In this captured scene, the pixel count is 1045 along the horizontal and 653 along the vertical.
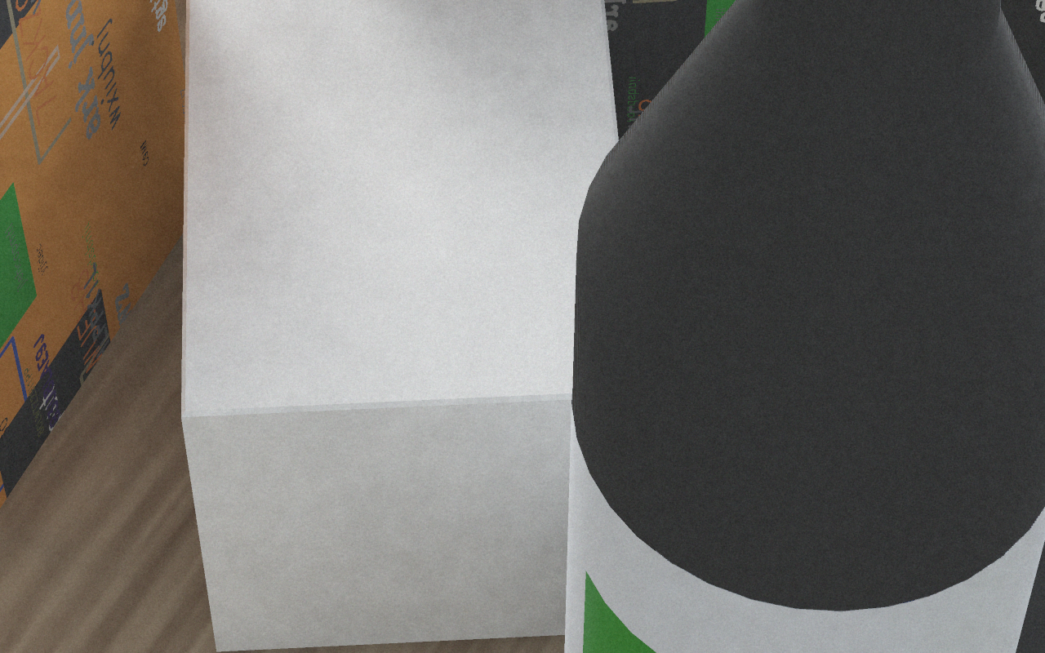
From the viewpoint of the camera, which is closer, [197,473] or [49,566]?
[197,473]

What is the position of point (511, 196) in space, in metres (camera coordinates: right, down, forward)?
(-0.002, -0.025, 0.571)

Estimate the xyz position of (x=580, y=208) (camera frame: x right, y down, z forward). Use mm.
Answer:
(11, -22, 569)

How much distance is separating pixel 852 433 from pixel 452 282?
164mm

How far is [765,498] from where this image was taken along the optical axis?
417 mm

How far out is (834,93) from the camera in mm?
382

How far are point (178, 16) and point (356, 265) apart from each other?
171mm

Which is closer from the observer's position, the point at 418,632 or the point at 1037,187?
the point at 1037,187

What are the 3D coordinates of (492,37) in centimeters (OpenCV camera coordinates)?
(-0.6, -5.7, 59.5)

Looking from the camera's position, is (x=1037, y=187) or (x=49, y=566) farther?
(x=49, y=566)

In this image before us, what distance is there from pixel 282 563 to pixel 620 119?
0.496 feet

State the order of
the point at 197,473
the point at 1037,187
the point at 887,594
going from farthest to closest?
the point at 197,473 → the point at 887,594 → the point at 1037,187

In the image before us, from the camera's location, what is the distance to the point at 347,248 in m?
0.56

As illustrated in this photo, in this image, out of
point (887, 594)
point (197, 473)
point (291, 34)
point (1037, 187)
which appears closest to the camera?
point (1037, 187)

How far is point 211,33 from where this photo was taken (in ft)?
1.96

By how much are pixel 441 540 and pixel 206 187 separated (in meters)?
0.08

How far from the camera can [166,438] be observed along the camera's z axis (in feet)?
2.09

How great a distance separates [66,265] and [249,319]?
0.08 meters

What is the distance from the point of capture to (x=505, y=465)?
22.00 inches

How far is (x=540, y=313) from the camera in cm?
55.4

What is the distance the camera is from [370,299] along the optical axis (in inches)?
21.88

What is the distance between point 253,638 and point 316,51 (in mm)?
118

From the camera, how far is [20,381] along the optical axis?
0.61m
